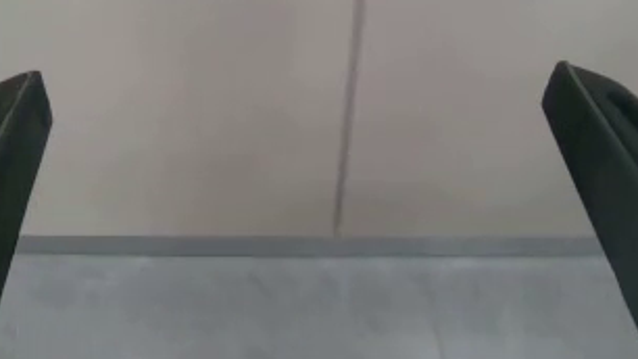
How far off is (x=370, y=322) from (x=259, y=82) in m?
0.333

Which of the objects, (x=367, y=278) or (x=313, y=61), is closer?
(x=313, y=61)

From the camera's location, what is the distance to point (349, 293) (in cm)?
77.5

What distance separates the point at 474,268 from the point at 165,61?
45.9 cm

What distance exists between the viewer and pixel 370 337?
2.452ft

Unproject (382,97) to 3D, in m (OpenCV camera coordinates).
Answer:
(0.051, -0.069, 0.562)

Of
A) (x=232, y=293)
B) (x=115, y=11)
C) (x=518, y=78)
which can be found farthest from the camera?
(x=232, y=293)

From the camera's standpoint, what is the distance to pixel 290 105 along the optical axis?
0.559 meters

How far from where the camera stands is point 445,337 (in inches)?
29.75

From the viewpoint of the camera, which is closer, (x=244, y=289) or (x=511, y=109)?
(x=511, y=109)

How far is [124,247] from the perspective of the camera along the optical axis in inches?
30.28

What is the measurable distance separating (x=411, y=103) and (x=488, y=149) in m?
0.097

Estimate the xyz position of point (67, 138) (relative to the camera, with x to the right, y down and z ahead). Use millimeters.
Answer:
(-219, -36, 572)

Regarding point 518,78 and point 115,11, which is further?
point 518,78

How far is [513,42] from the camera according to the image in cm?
53.1

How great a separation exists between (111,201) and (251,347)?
8.68 inches

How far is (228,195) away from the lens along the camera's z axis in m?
0.638

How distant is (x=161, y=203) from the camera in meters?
0.641

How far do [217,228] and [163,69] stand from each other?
0.667 feet

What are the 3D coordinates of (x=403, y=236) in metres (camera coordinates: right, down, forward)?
(0.083, 0.056, 0.710)

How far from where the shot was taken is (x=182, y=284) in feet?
2.507

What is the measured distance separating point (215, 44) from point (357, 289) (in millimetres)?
372

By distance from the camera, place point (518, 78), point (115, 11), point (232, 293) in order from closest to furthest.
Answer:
point (115, 11), point (518, 78), point (232, 293)
